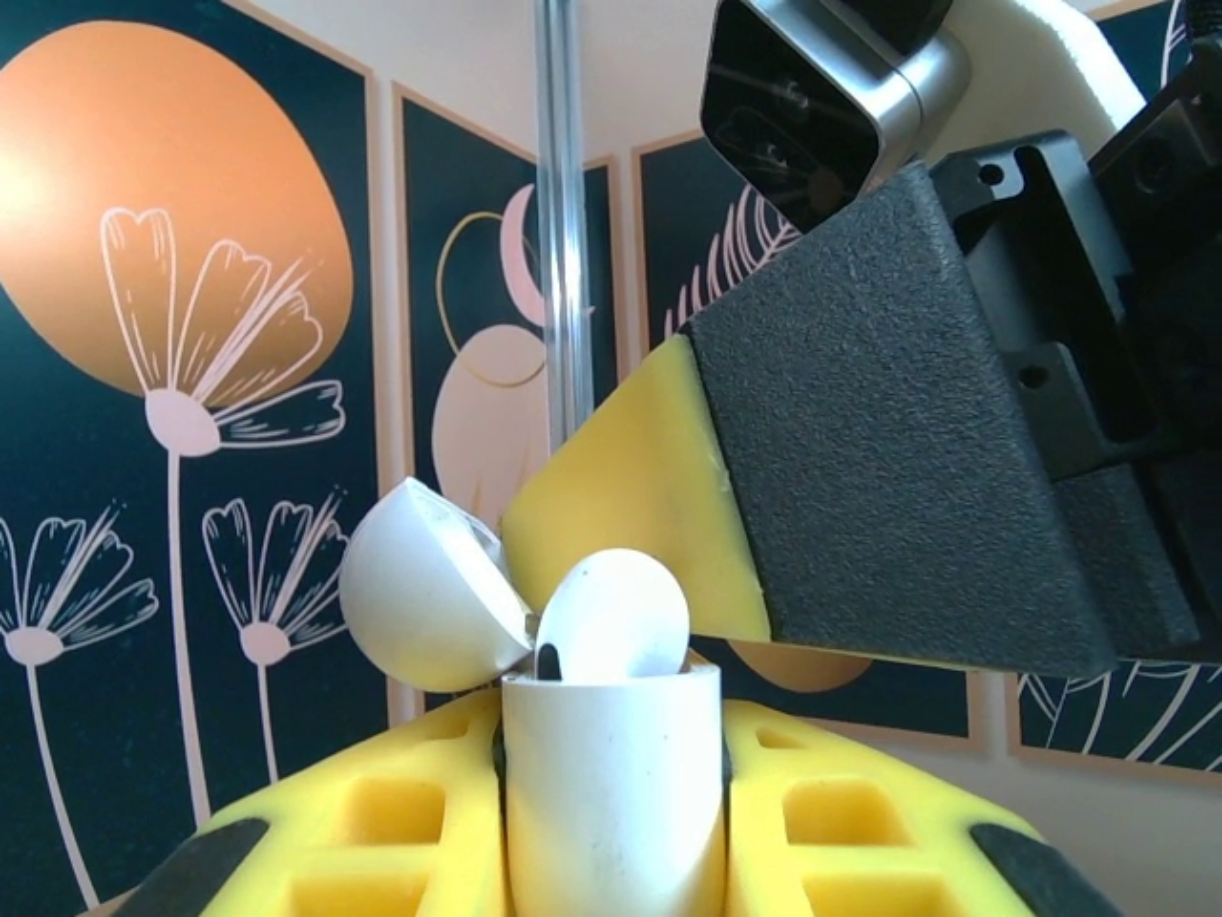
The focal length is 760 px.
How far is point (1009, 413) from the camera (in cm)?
8.0
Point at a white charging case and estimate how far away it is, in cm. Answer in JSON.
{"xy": [611, 822], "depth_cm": 6.2}
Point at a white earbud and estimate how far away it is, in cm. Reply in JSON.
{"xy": [615, 616], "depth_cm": 7.3}
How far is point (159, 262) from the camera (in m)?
0.51
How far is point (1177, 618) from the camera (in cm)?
8.1
